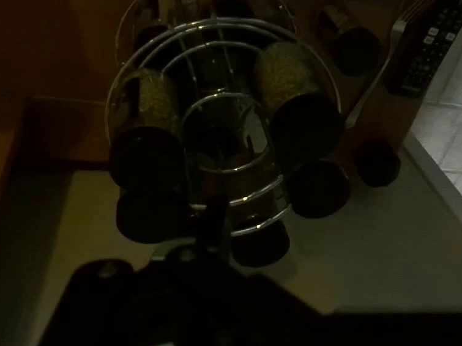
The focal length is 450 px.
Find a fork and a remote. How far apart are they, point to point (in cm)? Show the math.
Fork: pixel (410, 13), depth ≈ 48.7 cm
Remote: pixel (429, 39), depth ≈ 49.2 cm
Difference across the image ≈ 3.5 cm
Depth difference = 49.2 - 48.7 = 0.5 cm
Distance = √(difference across the image² + depth difference²) = √(3.5² + 0.5²) = 3.5 cm
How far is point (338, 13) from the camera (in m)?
0.443
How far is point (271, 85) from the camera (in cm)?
28.6
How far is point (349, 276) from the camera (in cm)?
50.3
